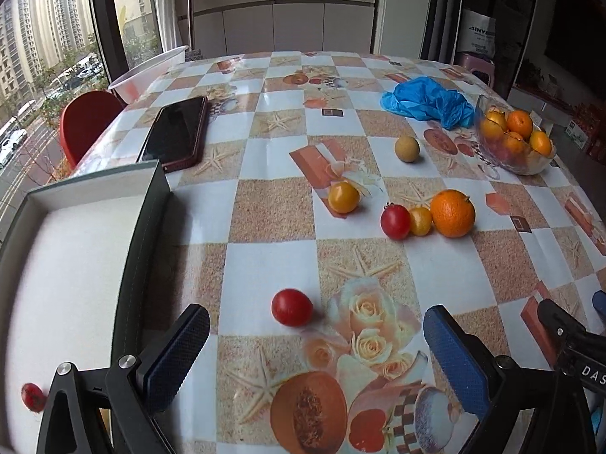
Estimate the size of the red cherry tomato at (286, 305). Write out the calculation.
Real size ≈ 2.3 cm
Opposite edges: (272, 298), (310, 317)
Apparent size = √((310 − 272)² + (317 − 298)²) = 42 px
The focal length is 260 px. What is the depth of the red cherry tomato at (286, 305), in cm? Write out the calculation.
Depth = focal length × real size ÷ apparent size = 260 × 2.3 ÷ 42 = 14.2 cm
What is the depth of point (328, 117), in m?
0.287
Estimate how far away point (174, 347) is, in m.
0.075
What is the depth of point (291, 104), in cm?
30.9
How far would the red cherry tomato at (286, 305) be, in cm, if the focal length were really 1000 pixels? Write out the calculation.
Depth = focal length × real size ÷ apparent size = 1000 × 2.3 ÷ 42 = 54.8 cm
